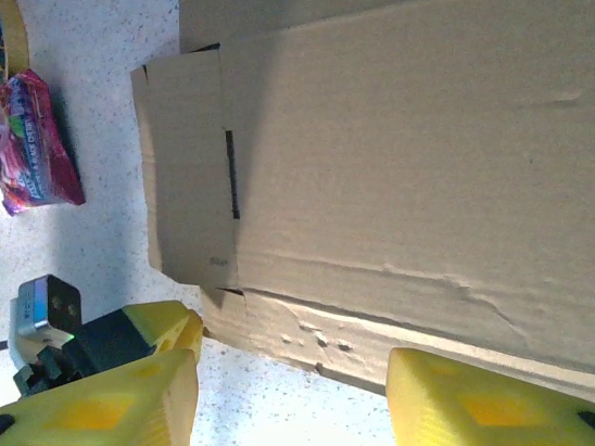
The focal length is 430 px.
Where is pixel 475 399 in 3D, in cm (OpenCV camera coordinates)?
(3.0, 3.0, 7.3)

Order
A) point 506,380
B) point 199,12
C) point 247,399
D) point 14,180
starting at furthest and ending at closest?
point 14,180 → point 247,399 → point 199,12 → point 506,380

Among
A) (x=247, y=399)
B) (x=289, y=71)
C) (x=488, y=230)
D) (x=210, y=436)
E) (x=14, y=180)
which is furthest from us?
(x=14, y=180)

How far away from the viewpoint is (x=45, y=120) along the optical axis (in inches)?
14.62

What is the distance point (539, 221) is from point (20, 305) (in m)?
0.321

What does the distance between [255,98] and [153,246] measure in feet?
0.504

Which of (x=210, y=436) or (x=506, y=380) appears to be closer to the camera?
(x=506, y=380)

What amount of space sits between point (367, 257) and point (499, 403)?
0.534ft

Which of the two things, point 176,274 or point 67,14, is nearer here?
point 176,274

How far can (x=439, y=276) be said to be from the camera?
0.703 ft

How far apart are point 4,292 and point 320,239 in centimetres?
50.5

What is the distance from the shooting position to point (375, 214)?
0.228 m

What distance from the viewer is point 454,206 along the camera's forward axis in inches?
7.99

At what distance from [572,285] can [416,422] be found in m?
0.142

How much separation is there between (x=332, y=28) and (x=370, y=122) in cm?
5.4

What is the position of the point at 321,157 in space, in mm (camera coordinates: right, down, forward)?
(14, -37, 239)

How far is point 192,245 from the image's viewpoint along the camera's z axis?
1.019 feet

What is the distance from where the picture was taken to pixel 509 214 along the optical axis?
0.190 meters

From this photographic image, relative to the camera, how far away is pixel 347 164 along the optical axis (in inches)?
9.10

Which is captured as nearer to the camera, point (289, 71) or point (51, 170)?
point (289, 71)

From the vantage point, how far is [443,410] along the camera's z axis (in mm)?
66

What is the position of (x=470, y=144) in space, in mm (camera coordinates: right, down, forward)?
(78, -35, 192)

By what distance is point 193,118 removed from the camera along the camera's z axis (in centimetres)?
28.7
